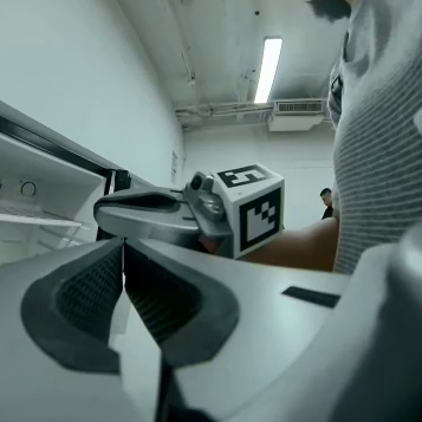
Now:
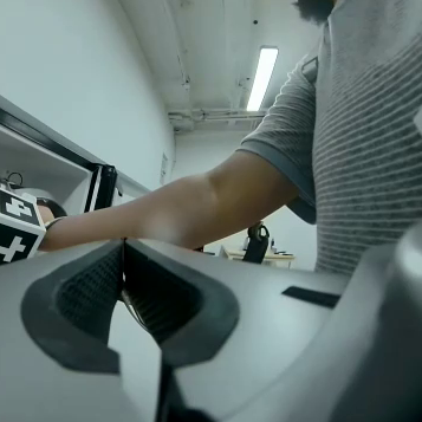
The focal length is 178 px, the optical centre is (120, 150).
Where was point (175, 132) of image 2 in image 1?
[184, 130]
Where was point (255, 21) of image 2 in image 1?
[257, 12]
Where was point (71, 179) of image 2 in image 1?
[85, 185]
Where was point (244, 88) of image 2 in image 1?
[250, 80]
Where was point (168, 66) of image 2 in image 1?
[172, 64]
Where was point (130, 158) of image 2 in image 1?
[140, 159]
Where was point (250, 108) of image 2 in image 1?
[257, 100]
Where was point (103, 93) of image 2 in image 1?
[109, 96]
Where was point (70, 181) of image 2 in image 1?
[84, 188]
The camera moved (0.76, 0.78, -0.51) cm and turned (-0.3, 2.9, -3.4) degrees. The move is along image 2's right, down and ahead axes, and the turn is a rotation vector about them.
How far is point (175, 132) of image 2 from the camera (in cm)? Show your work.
In image 1: (184, 130)
Lens distortion: small
With the camera's turn undone = (184, 130) rotated by (0.3, -2.9, 3.4) degrees = (175, 133)
Parallax in y = 133 - 132 = 1 px, too small to triangulate
Depth by eye ≈ 406.7 cm
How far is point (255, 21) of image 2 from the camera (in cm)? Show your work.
In image 1: (257, 12)
Lens distortion: too large to triangulate
Depth by eye ≈ 161.5 cm
